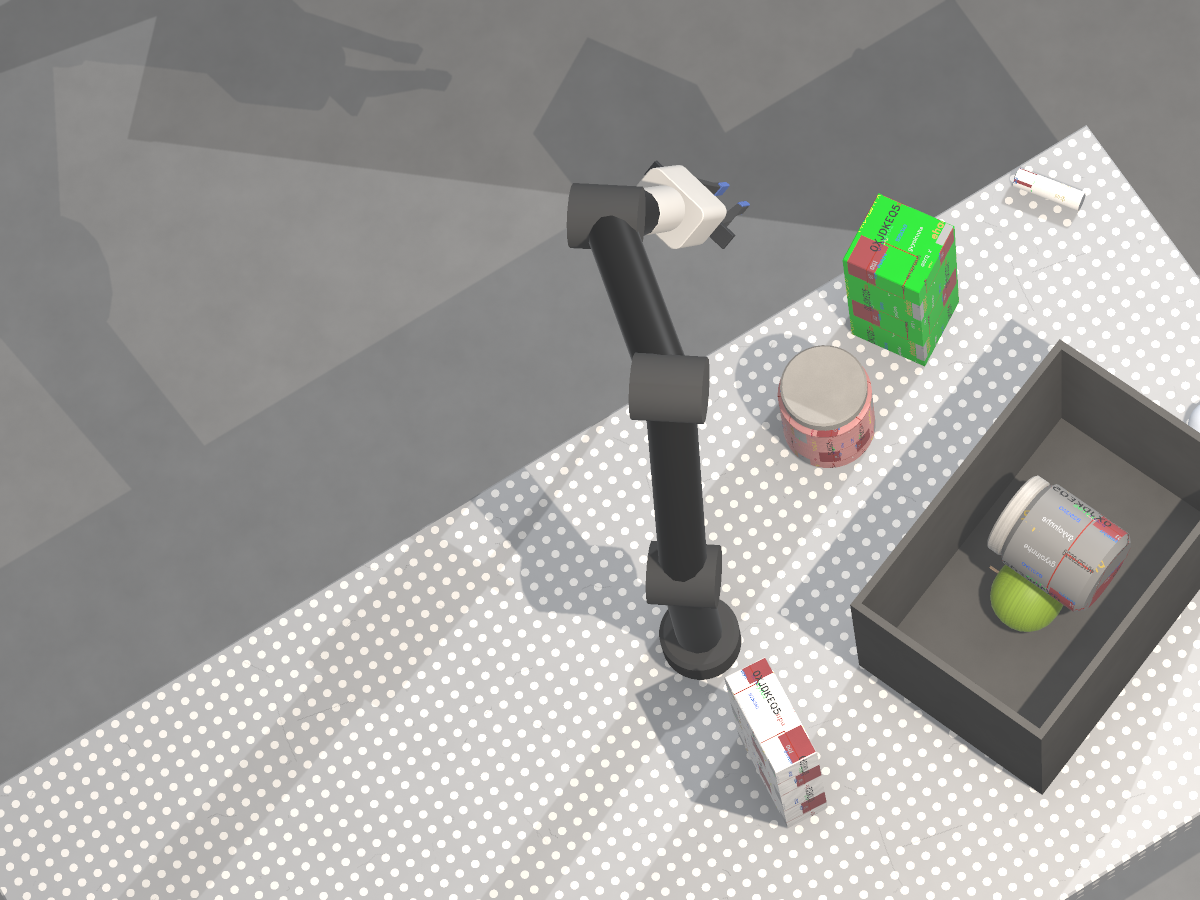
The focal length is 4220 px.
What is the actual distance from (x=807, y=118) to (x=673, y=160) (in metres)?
0.16

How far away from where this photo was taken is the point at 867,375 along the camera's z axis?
374.2 centimetres

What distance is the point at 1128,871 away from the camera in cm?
438.6

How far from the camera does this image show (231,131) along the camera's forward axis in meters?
4.79

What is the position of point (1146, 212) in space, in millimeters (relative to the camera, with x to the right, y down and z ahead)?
(500, -217, 3863)

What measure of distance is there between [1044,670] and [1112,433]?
0.718ft

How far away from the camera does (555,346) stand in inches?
183.37

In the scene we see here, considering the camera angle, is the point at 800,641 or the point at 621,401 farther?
the point at 621,401

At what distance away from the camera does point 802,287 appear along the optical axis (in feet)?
15.26

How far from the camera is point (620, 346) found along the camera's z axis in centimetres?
465.0

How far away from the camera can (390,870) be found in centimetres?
371.9

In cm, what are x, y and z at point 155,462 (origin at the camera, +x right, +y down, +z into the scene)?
(-49.0, 1.4, 465.8)

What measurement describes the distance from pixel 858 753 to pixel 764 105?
47.77 inches

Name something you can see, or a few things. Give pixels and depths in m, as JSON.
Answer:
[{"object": "battery", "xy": [1049, 189], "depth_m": 3.862}, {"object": "box", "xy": [776, 742], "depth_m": 3.542}]

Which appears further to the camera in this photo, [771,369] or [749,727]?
[771,369]

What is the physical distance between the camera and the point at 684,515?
3.49 metres

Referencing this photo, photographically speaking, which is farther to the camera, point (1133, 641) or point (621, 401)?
point (621, 401)

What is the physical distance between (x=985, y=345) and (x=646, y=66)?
3.395 ft
